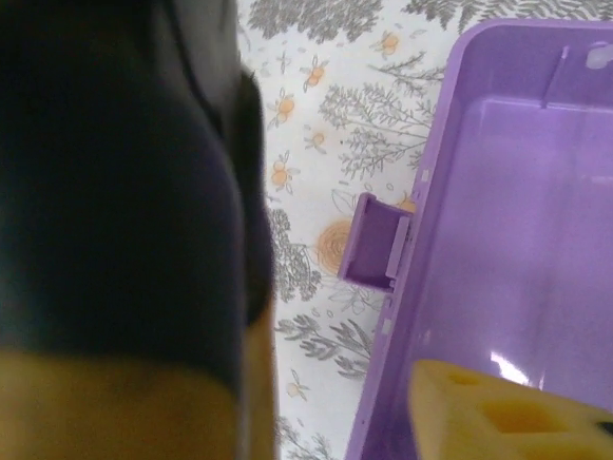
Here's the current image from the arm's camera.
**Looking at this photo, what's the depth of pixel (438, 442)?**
7.1 cm

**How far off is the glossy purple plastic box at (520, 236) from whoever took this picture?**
25.4 cm

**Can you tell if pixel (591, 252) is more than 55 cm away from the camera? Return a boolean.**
False

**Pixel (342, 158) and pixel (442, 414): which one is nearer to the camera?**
Pixel (442, 414)

